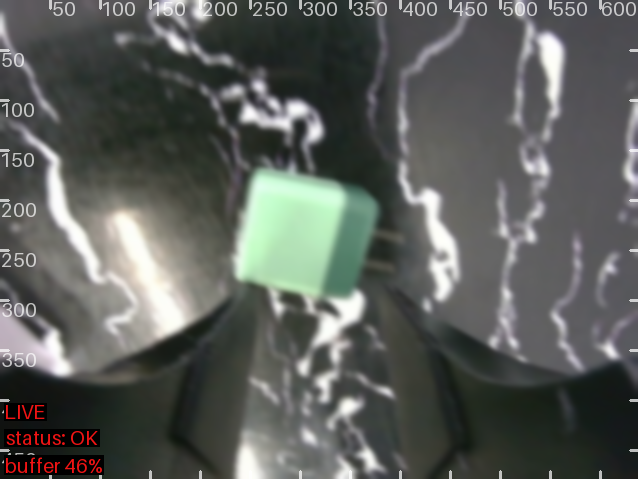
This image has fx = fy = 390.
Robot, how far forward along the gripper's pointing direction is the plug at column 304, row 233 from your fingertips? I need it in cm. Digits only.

0.7

